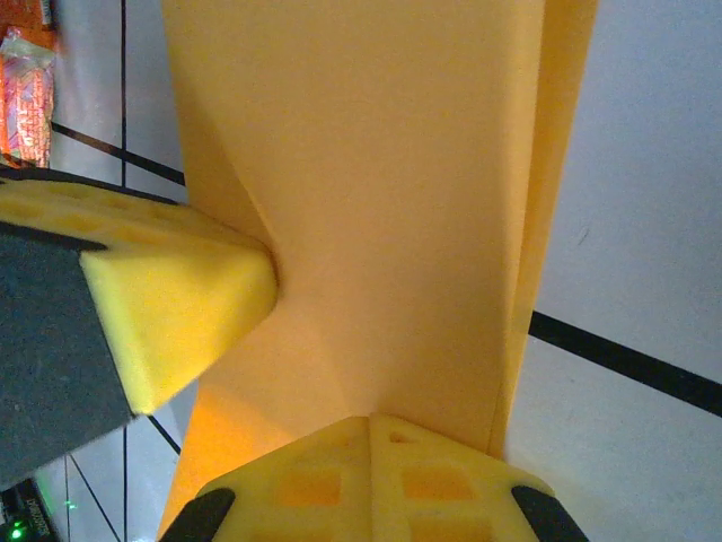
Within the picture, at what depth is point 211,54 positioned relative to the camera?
10.3 centimetres

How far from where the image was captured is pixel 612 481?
2.37 inches

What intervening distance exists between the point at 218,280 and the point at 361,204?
3.4 centimetres

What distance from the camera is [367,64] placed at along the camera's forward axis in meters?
0.077

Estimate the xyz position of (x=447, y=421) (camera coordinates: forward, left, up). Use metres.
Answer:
(0.078, -0.015, -0.025)

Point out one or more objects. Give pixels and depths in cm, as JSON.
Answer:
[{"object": "sheet", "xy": [384, 192], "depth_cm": 7.9}]

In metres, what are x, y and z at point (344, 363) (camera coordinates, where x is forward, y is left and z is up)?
(0.093, 0.003, -0.018)

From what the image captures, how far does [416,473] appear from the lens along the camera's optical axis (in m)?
0.070

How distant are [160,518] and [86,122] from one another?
0.159 m

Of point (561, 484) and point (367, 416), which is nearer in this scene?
point (561, 484)

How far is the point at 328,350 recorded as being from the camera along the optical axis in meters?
0.095

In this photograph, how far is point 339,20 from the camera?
7.9cm

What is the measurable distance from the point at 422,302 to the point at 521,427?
25mm

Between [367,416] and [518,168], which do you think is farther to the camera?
[367,416]

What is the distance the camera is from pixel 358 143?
0.266 ft

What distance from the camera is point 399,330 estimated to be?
0.267ft

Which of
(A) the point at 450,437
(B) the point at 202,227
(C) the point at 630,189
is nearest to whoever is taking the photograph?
(C) the point at 630,189

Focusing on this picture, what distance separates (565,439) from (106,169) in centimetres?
17.0
